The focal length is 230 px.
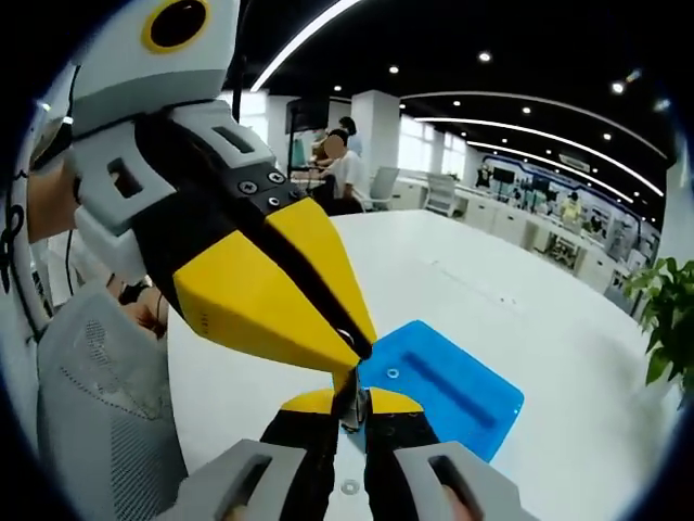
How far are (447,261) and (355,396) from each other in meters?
0.561

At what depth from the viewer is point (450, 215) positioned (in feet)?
8.387

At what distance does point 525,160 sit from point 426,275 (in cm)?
622.3

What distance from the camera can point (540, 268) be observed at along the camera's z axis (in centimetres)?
60.1

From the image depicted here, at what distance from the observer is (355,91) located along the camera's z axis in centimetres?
325.0

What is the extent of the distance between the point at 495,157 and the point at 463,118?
1.932 m

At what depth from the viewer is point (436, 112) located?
3.601m

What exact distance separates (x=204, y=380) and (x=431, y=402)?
268mm

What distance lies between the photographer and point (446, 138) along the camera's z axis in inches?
181.84

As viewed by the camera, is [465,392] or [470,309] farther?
[470,309]

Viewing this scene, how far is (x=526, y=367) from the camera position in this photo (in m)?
0.253

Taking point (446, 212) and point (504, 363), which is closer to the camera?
point (504, 363)

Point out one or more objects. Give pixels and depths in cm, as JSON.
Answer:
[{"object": "single washer", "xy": [393, 372], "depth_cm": 25.7}, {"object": "container", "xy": [446, 388], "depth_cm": 23.1}, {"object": "tweezers", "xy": [350, 393], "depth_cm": 8.1}]

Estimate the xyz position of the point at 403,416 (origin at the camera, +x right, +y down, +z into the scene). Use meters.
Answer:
(0.020, 0.052, 0.072)

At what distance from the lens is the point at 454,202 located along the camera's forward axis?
98.54 inches

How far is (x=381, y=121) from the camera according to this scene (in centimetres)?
317.8

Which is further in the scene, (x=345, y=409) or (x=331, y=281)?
(x=345, y=409)

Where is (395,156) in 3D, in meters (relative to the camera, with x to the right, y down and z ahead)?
(0.818, -2.147, 3.730)
